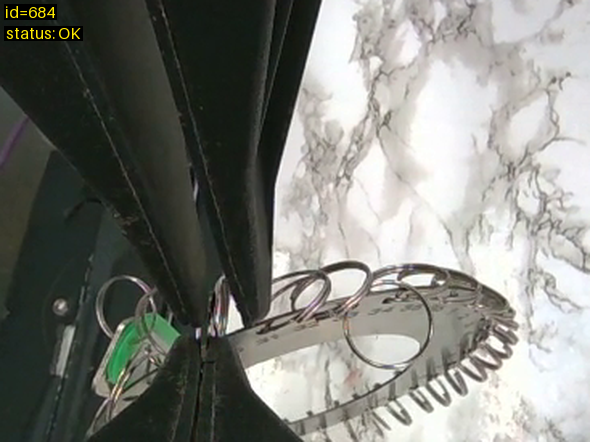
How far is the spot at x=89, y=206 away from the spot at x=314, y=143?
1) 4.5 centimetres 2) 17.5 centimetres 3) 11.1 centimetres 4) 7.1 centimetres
2
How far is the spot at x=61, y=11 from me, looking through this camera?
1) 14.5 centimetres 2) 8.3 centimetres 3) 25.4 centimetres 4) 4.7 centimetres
2
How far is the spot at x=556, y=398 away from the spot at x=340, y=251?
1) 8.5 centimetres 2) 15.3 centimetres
2
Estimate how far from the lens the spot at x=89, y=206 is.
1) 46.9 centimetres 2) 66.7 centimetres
1
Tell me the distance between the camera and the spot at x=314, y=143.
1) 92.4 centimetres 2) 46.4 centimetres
2
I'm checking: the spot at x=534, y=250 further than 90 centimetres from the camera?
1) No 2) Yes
1
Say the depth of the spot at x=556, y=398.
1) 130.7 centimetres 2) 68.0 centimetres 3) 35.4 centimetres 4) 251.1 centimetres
3
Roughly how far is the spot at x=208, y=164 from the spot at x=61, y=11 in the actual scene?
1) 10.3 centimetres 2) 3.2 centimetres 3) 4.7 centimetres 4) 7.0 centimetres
2
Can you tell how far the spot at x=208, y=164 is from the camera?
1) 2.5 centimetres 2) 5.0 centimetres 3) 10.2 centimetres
3
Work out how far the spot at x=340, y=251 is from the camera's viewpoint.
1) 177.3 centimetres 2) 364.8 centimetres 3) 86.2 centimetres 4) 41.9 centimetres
4
